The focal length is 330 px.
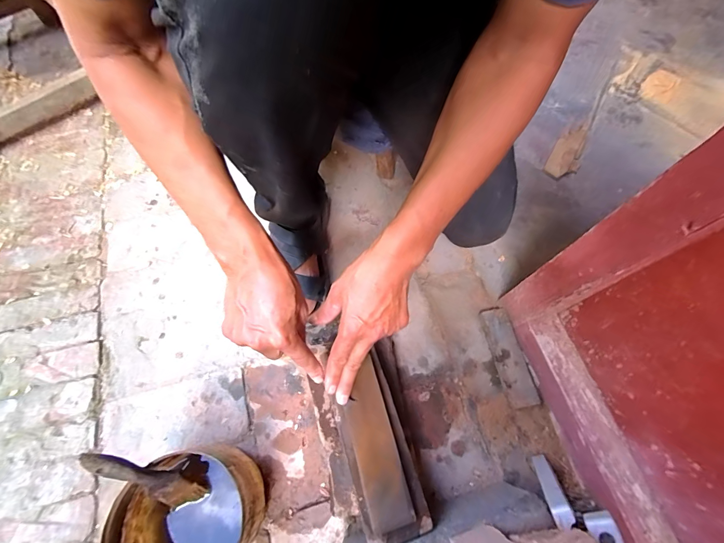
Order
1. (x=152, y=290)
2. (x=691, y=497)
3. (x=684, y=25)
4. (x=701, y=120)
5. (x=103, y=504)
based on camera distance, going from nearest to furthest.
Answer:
1. (x=691, y=497)
2. (x=103, y=504)
3. (x=152, y=290)
4. (x=701, y=120)
5. (x=684, y=25)

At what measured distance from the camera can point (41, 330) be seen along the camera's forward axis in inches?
22.78

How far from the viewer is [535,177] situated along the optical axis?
752 millimetres

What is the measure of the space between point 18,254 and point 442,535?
86.1 centimetres

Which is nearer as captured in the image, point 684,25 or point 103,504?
point 103,504

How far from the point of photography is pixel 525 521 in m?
0.383

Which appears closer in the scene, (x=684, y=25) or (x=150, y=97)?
(x=150, y=97)

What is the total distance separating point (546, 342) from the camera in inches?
21.11

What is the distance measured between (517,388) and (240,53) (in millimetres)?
571

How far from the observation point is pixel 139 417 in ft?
1.729

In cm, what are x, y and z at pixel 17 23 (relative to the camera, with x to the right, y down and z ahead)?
(-93.3, -67.4, 89.8)

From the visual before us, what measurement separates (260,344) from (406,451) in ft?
0.789

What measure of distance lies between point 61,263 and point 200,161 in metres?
0.528

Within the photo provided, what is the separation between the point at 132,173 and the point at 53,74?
41.6cm

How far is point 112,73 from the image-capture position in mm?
288

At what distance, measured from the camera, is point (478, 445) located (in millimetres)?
528

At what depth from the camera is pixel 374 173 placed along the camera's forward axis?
2.433 ft

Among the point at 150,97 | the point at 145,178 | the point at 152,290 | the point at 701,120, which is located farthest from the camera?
the point at 701,120

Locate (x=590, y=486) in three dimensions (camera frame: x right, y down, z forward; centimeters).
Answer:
(33.3, 31.3, 48.3)

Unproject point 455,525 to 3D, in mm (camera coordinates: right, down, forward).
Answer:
(112, 303, 396)

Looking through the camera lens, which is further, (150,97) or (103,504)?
(103,504)

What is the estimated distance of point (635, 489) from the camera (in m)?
0.459

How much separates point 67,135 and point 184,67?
2.572 ft
